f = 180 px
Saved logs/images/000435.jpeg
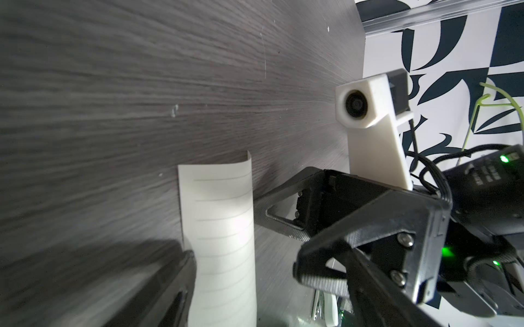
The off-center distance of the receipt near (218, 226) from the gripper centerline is 2.7 cm to the left.
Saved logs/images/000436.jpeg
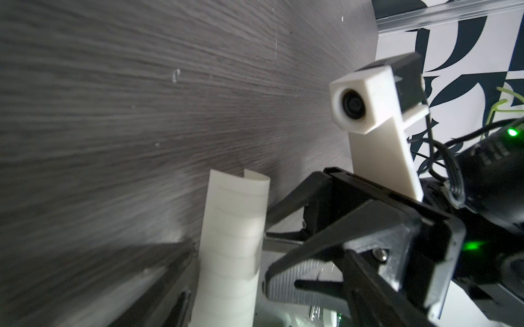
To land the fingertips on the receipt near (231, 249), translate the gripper 1.9 cm to the left, 0.5 cm up and 0.2 cm forward.
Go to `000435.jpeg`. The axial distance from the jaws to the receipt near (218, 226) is 1.3 cm.
